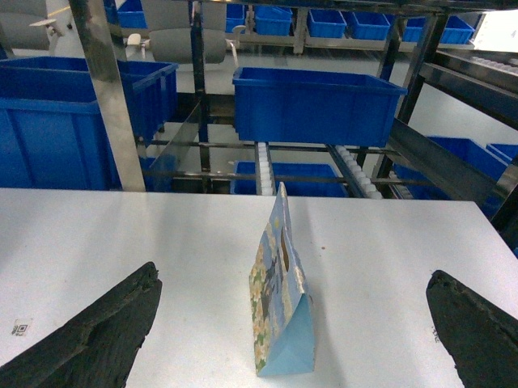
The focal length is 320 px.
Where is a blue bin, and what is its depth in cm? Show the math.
Position in the image: (283, 104)
Endpoints: (235, 103), (394, 110)
Size in pixels = sqrt((394 - 235)**2 + (110 - 103)**2) = 159 px
True size ~ 44.2 cm
Distance from the camera = focal length * true size / size in pixels = 320 * 44.2 / 159 = 89.0 cm
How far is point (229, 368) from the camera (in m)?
0.321
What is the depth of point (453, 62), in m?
0.950
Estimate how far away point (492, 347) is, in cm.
7.6
